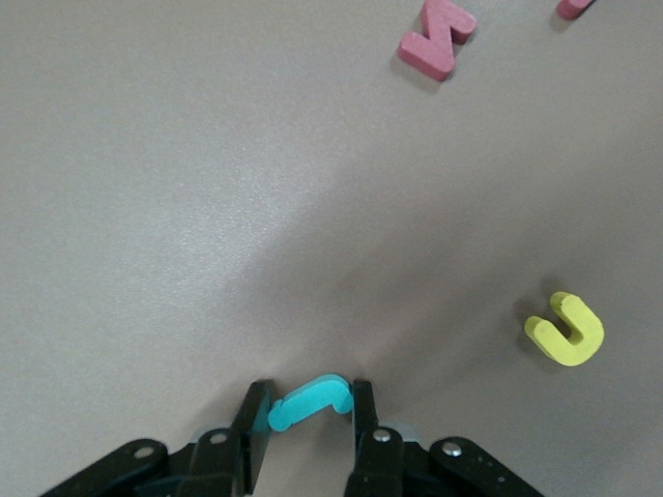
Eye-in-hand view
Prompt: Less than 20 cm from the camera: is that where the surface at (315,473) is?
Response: yes

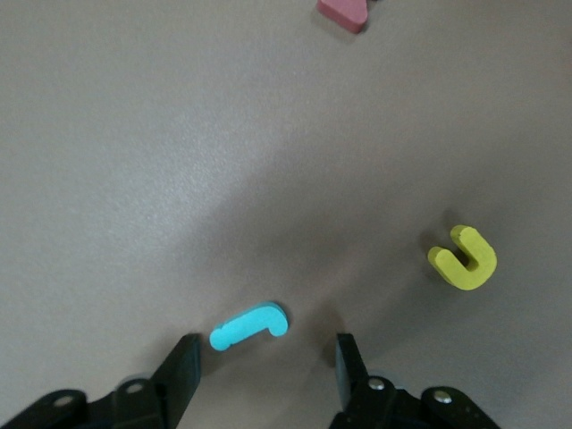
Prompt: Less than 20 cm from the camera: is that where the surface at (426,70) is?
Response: yes

